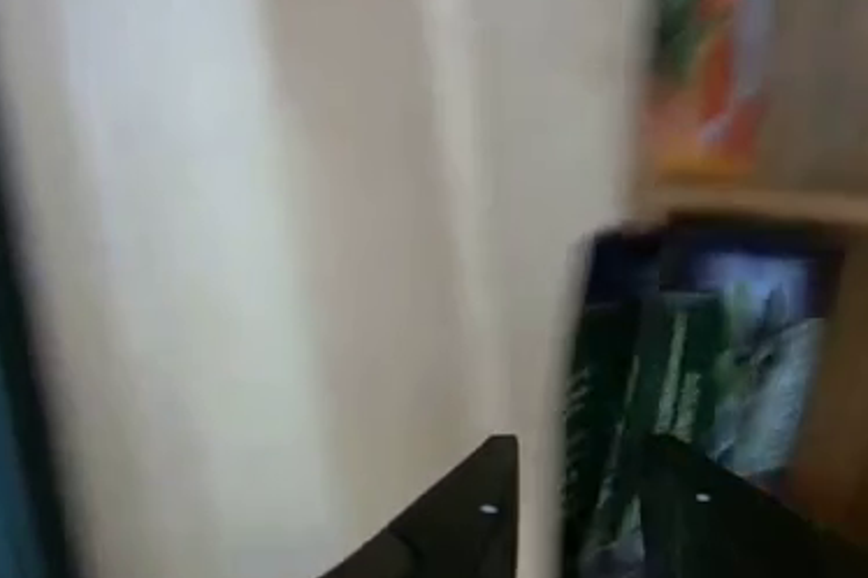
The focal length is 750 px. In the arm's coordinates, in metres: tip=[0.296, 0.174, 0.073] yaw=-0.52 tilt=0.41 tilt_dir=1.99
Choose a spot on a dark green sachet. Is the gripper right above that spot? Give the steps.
Dark green sachet: at (683, 412)
Spot straight below the gripper: (592, 458)
Error right in the image ~ 0.011 m
Error up in the image ~ 0.004 m
Image right, in the arm's axes = (cos(yaw), sin(yaw)) = (cos(-0.52), sin(-0.52)) = (0.868, -0.497)
Image up, in the arm's axes = (-sin(yaw), cos(yaw)) = (0.497, 0.868)
Move = error right * image right + error up * image up = 0.011 * (0.868, -0.497) + 0.004 * (0.497, 0.868) = (0.012, -0.002) m
New position = tip + move = (0.296, 0.174) + (0.012, -0.002) = (0.308, 0.172) m
Distance to move = sqrt(0.012**2 + (-0.002)**2) = 0.012 m
Lined up (within 0.02 m)? 0.012 < 0.02, so yes
